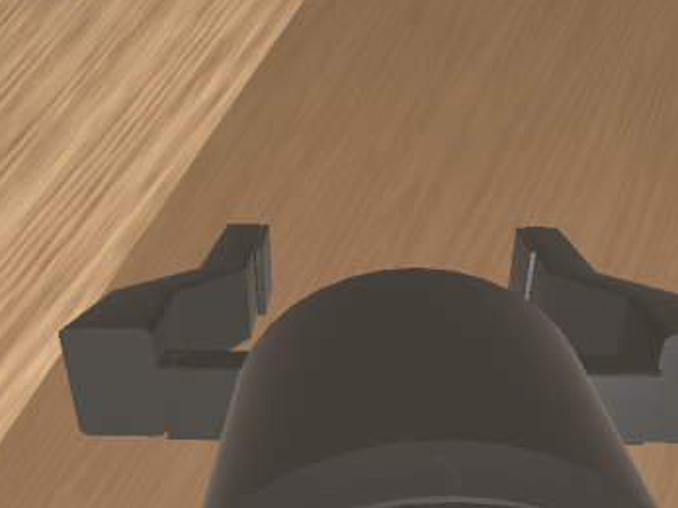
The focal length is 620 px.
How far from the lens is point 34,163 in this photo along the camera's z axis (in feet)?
0.95

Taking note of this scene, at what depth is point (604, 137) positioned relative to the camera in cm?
27.5

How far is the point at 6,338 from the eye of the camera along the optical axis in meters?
0.27

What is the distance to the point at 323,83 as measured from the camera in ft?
0.96

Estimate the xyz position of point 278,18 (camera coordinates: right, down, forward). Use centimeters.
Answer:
(-3.0, -11.9, 30.8)

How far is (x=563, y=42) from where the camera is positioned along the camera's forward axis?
0.29 m

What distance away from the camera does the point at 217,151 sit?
285 mm

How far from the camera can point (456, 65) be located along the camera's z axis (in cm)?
29.1

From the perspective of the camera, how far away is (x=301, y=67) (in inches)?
11.64

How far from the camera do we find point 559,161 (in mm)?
273
